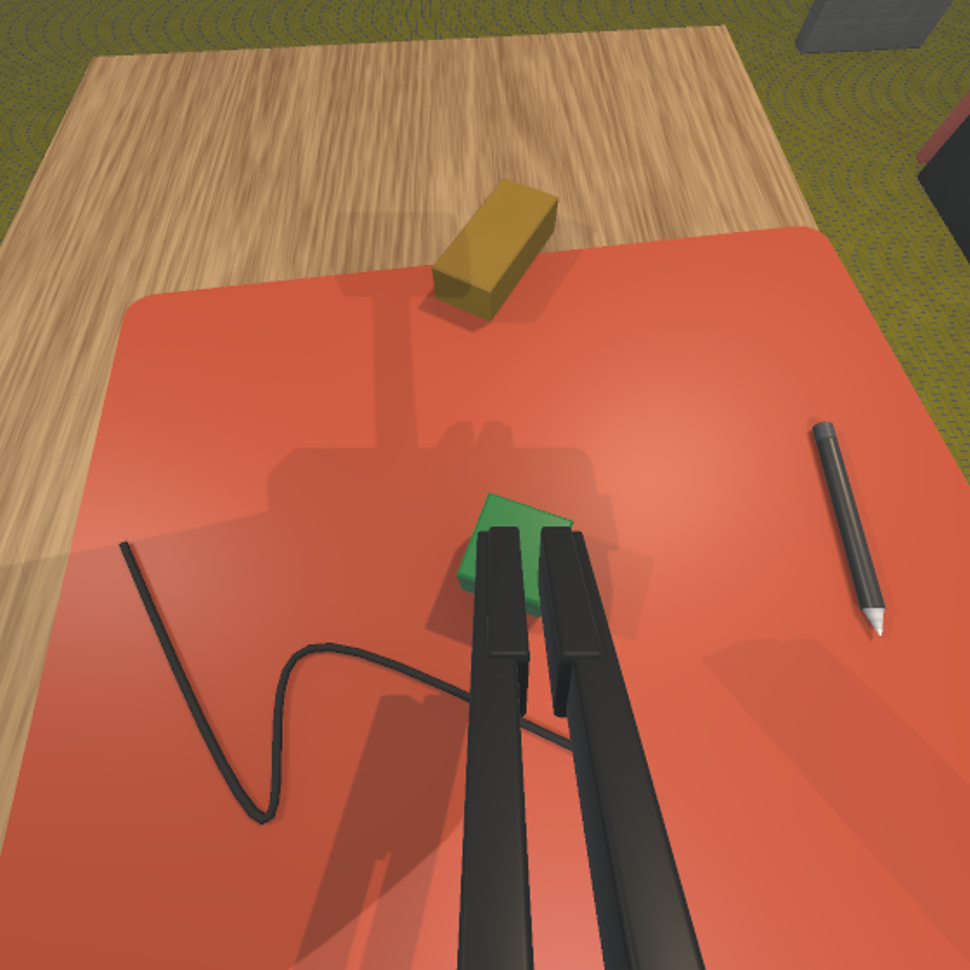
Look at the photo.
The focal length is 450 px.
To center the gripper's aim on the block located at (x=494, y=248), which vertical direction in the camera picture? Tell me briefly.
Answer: Looks like up.
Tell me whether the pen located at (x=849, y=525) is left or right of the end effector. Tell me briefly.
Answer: right
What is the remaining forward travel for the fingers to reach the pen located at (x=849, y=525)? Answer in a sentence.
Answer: The pen located at (x=849, y=525) is 68mm ahead.
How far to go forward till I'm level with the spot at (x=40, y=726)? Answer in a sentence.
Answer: I'd say 7mm.
